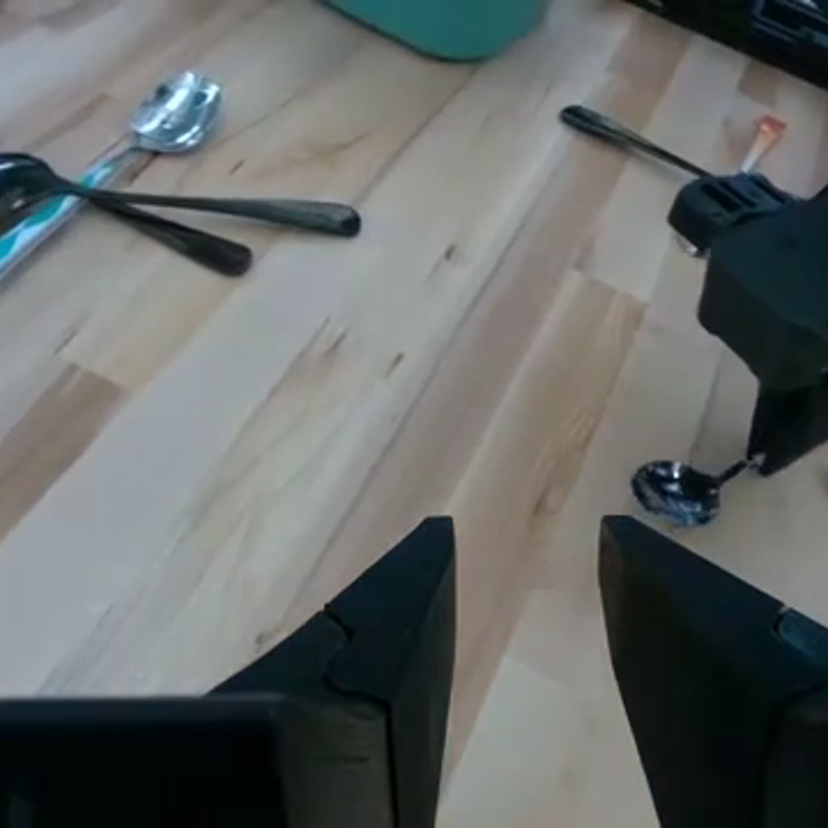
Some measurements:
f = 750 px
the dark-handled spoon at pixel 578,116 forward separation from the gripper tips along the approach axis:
400 mm
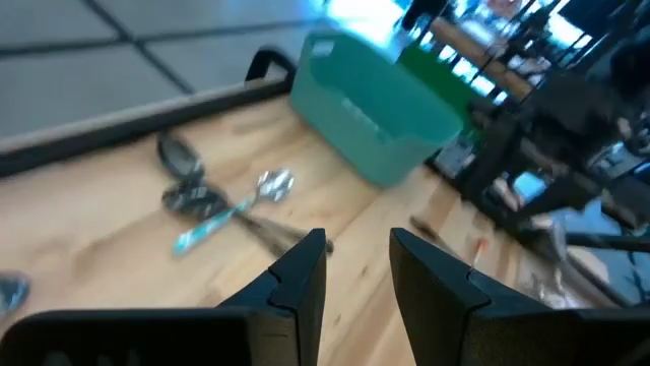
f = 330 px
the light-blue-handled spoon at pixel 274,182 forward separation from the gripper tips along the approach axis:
298 mm
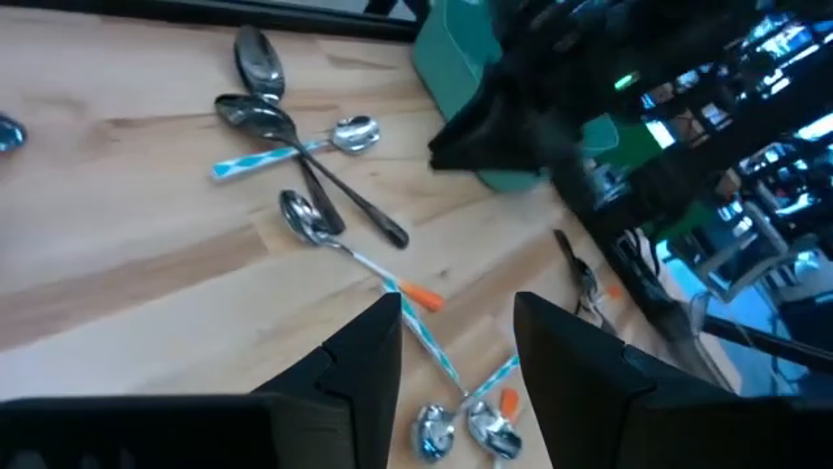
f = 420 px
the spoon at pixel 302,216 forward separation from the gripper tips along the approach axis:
214 mm
